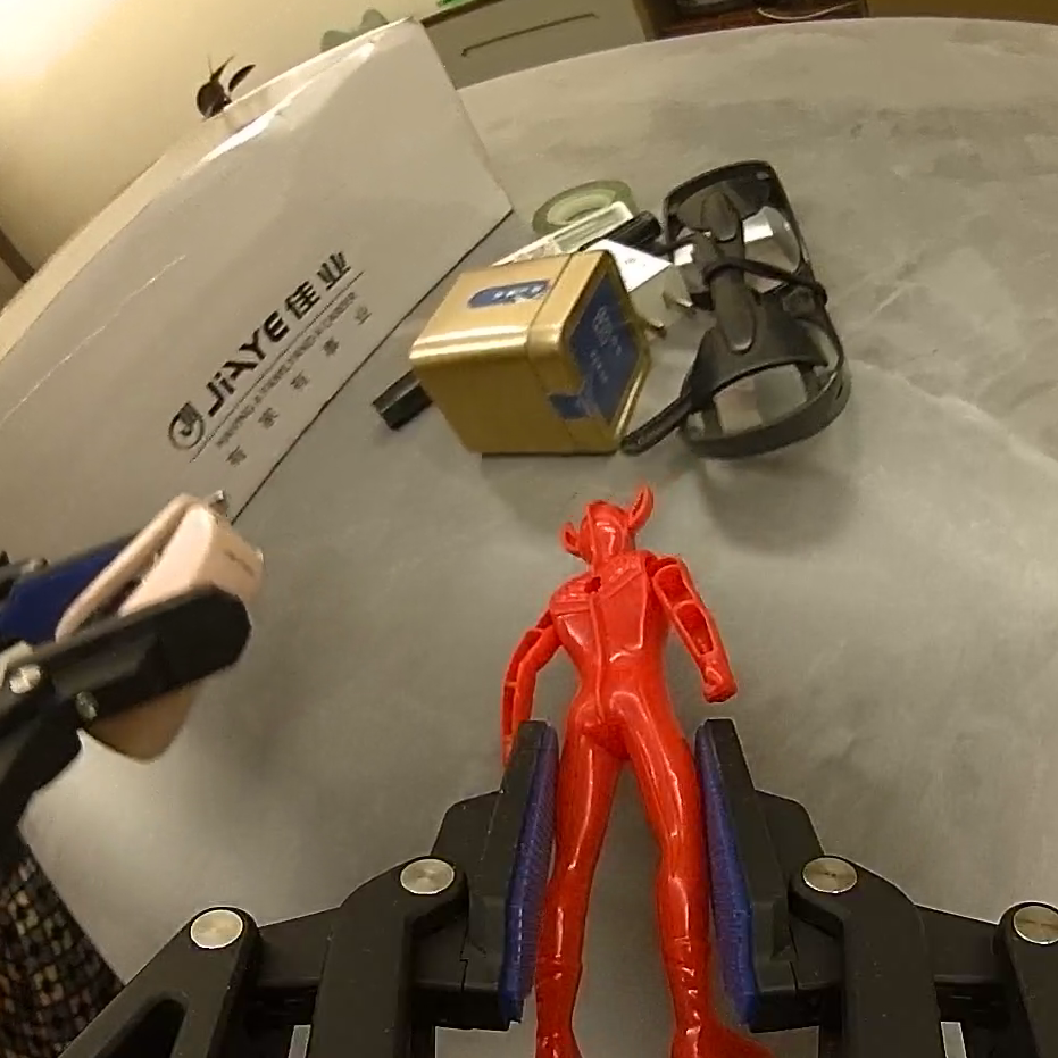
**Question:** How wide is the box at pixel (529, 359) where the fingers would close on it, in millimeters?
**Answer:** 70 millimeters

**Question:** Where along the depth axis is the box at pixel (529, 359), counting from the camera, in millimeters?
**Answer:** 178 millimeters

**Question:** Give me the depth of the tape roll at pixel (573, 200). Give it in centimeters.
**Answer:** 30.2 centimeters

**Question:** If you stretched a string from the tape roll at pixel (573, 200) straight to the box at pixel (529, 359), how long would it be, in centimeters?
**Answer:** 17.0 centimeters

